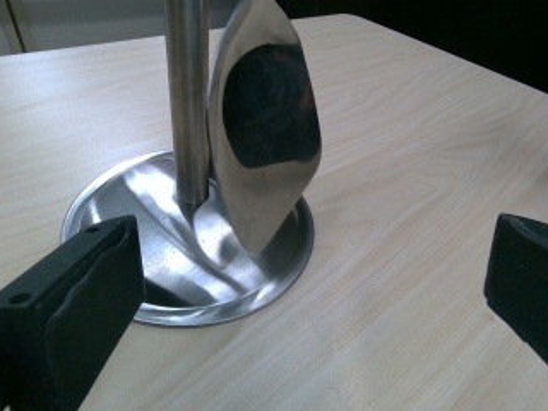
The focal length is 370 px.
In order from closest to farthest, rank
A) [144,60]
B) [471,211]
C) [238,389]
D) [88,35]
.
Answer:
[238,389] → [471,211] → [144,60] → [88,35]

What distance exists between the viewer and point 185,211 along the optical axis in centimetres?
22.6

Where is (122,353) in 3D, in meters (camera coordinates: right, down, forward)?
(-0.068, 0.067, 0.167)

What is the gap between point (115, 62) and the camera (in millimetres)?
384

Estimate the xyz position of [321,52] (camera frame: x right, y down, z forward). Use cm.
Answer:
(6.1, -19.9, 48.1)

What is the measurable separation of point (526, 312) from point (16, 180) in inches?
10.85

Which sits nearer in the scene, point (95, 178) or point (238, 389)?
point (238, 389)

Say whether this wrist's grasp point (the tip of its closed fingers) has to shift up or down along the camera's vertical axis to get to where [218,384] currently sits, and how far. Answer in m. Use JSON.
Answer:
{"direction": "down", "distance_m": 0.071}

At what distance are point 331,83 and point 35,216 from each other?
0.316 metres

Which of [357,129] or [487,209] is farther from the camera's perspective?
[357,129]

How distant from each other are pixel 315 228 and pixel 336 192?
43 mm

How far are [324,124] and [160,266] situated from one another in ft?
0.683

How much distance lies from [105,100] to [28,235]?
16.1 centimetres

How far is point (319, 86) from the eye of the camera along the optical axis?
0.401 m

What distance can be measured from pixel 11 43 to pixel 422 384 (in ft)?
4.777

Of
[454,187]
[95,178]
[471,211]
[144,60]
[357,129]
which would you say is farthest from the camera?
[144,60]

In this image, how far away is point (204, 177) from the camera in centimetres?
20.7

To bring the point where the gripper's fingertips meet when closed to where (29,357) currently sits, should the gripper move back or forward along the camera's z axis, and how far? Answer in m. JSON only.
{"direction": "back", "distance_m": 0.057}

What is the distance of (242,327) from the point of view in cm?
18.4

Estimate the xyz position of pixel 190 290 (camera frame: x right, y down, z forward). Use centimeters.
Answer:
(-4.3, 4.4, 19.2)

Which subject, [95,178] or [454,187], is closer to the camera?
[95,178]

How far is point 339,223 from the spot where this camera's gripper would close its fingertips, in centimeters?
13.8

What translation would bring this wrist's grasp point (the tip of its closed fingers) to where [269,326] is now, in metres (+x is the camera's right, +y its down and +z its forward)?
(-0.013, 0.053, 0.073)

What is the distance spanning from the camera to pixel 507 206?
28.4 cm

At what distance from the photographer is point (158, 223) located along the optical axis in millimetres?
218

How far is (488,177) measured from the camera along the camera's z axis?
311mm

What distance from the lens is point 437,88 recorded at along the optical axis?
0.439 m
